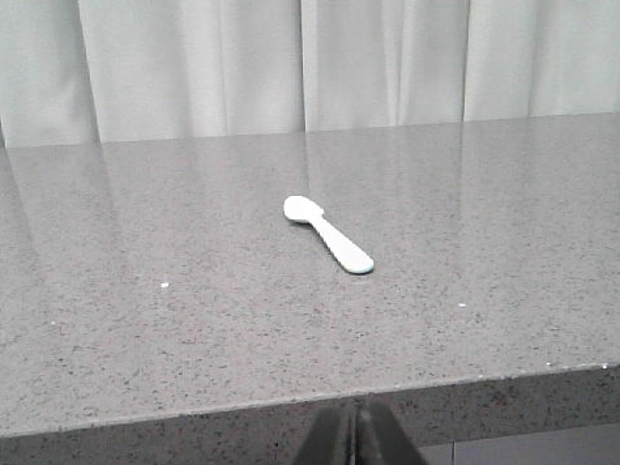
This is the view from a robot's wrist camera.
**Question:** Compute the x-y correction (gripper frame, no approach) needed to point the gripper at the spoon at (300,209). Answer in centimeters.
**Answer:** Left 3.3 cm, then down 7.1 cm.

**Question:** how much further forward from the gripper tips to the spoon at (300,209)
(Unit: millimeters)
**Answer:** Around 439 mm.

